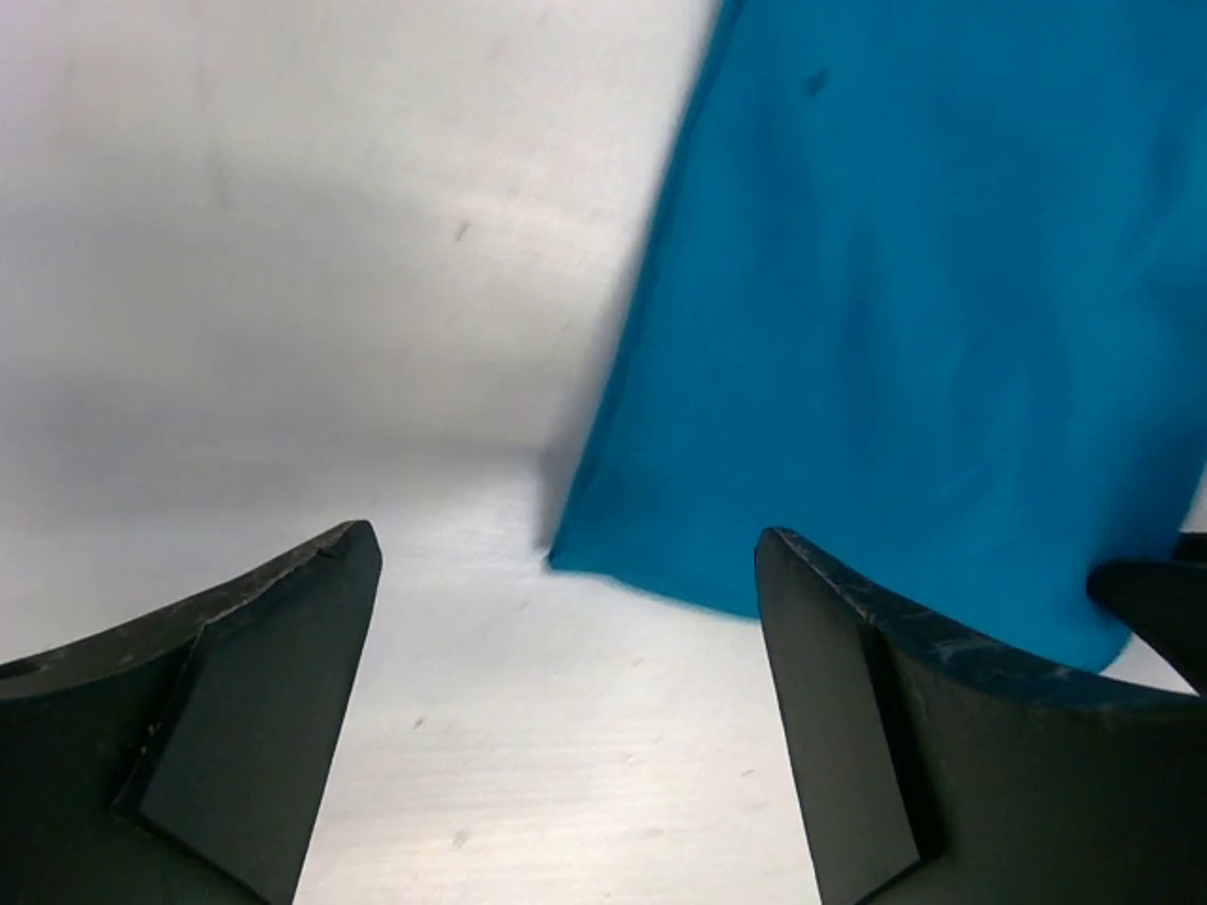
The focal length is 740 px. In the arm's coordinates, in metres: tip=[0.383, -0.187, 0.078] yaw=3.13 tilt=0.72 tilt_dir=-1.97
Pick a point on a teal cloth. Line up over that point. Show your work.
Teal cloth: pixel (915, 340)
Spot straight below the gripper: (504, 475)
Error right in the picture: about 0.123 m
Error up in the picture: about 0.035 m
Picture right, in the arm's axes = (cos(yaw), sin(yaw)) = (cos(3.13), sin(3.13)) = (-1.000, 0.012)
Picture up, in the arm's axes = (-sin(yaw), cos(yaw)) = (-0.012, -1.000)
Move = error right * picture right + error up * picture up = 0.123 * (-1.000, 0.012) + 0.035 * (-0.012, -1.000) = (-0.123, -0.034) m
Target = tip + move = (0.383, -0.187) + (-0.123, -0.034) = (0.260, -0.221) m
Length of the move = sqrt((-0.123)^2 + (-0.034)^2) = 0.128 m
Lined up to begin with (within 0.02 m)? 0.128 >= 0.02, so no
